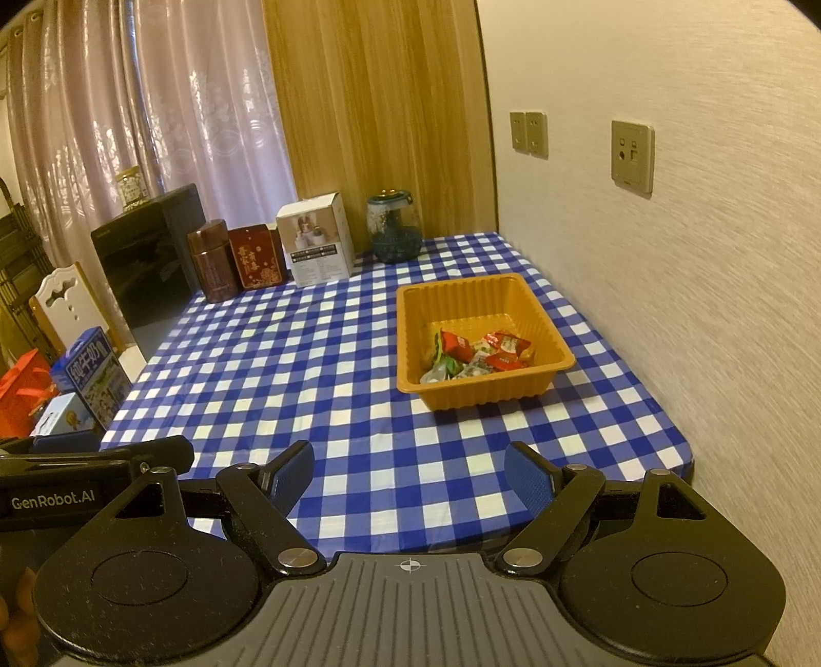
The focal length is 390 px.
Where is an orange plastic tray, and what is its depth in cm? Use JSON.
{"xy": [471, 309], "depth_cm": 65.3}
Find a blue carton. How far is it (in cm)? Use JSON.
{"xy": [90, 369], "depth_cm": 85.7}
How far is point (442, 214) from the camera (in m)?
0.957
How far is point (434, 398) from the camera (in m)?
0.463
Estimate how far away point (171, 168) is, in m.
1.442
